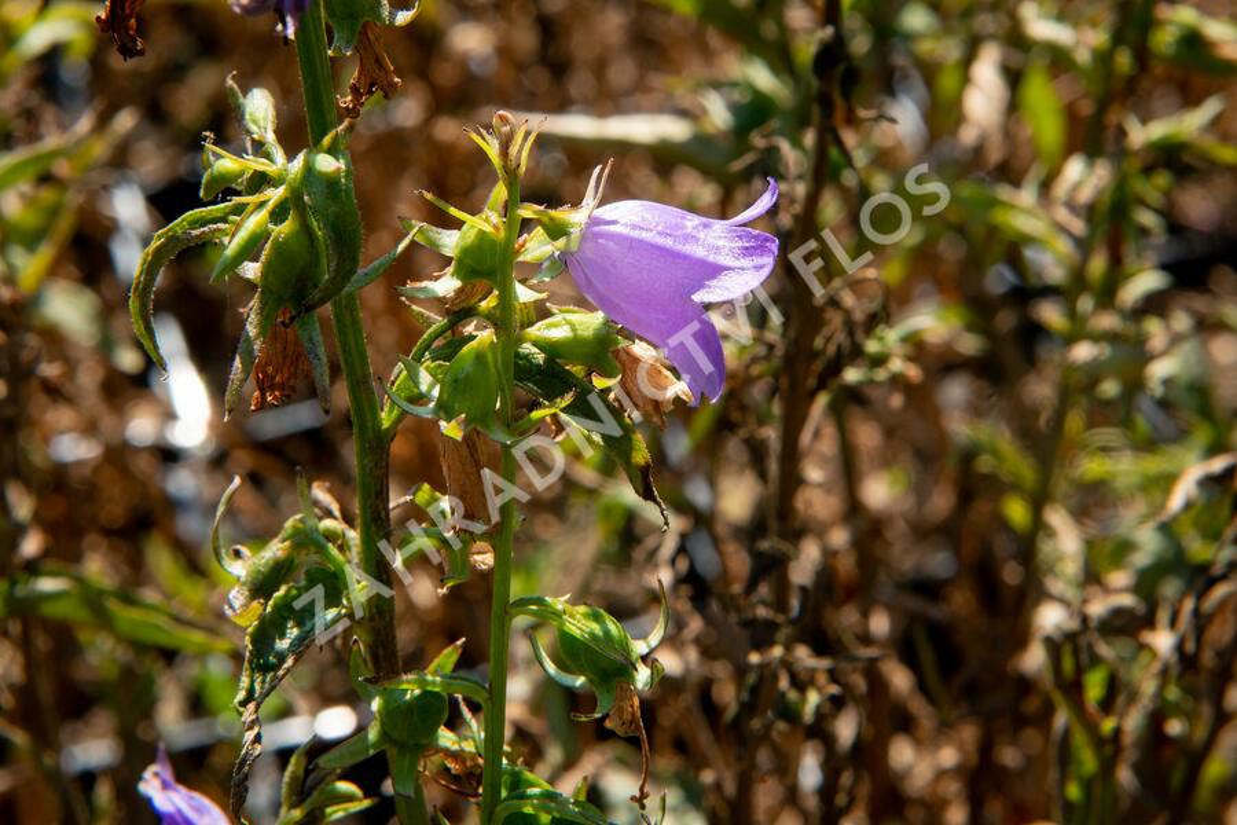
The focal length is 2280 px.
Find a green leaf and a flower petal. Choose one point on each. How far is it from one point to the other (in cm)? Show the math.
Green leaf: at (1043, 114), depth ≈ 54.2 cm
Flower petal: at (682, 249), depth ≈ 27.9 cm
Gap across the image ≈ 10.6 cm
Depth gap = 54.2 - 27.9 = 26.3 cm
Total distance = √(gap across the image² + depth gap²) = √(10.6² + 26.3²) = 28.4 cm
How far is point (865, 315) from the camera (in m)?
0.386
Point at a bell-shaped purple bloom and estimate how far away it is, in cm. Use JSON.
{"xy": [672, 277], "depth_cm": 27.8}
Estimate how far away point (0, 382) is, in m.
0.420
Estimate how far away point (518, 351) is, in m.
0.271
